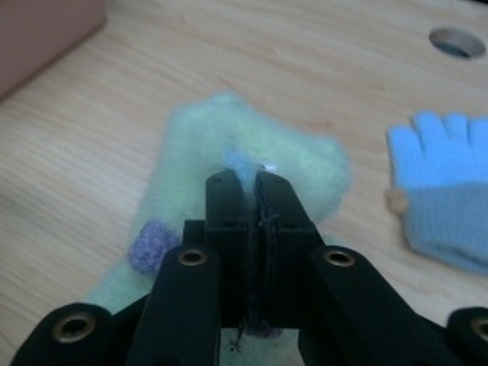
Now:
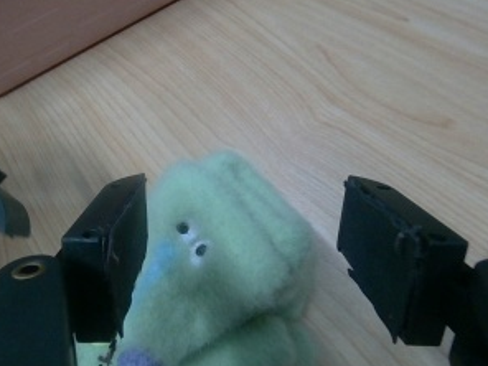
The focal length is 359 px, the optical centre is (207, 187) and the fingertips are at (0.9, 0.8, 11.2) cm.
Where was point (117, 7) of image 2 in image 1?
[19, 61]
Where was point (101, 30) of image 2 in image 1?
[4, 85]
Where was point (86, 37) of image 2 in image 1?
out of view
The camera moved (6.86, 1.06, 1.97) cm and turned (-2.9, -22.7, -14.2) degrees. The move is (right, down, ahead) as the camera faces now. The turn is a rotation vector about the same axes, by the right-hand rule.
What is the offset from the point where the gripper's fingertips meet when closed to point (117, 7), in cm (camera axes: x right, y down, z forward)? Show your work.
In image 1: (19, 61)
Lens distortion: small
With the camera's turn undone = (19, 61) rotated by (2.9, 22.7, 14.2) degrees = (207, 31)
Parallax in x = 207 - 117 = 90 px
Pixels from centre = 207 - 207 = 0 px
Depth = (focal length * move right - pixels from centre * move ahead) / parallax = (359 * 6.86 - 0 * 1.97) / 90 = (2462.74 - 0) / 90 = 2462.74 / 90 = 27.4 cm
Right of the camera = (x - centre x) * depth / focal length = (117 - 207) * 27.4 / 359 = -6.9 cm
Down from the camera = (y - centre y) * depth / focal length = (7 - 187) * 27.4 / 359 = -13.7 cm
Offset = (right, down, depth) - fingertips = (-6.9, -13.7, 27.4) - (0.9, 0.8, 11.2) = (-7.8, -14.5, 16.2) cm
Between the fingers? no
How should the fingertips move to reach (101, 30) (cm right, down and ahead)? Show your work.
In image 1: (4, 85)
Lens distortion: small
With the camera's turn undone = (4, 85) rotated by (2.9, 22.7, 14.2) degrees = (190, 52)
Parallax in x = 190 - 101 = 89 px
Pixels from centre = 190 - 207 = -17 px
Depth = (focal length * move right - pixels from centre * move ahead) / parallax = (359 * 6.86 - (-17) * 1.97) / 89 = (2462.74 - (-33.49)) / 89 = 2496.23 / 89 = 28.0 cm
Right of the camera = (x - centre x) * depth / focal length = (101 - 207) * 28.0 / 359 = -8.3 cm
Down from the camera = (y - centre y) * depth / focal length = (30 - 187) * 28.0 / 359 = -12.2 cm
Offset = (right, down, depth) - fingertips = (-8.3, -12.2, 28.0) - (0.9, 0.8, 11.2) = (-9.2, -13.0, 16.8) cm
Between the fingers? no
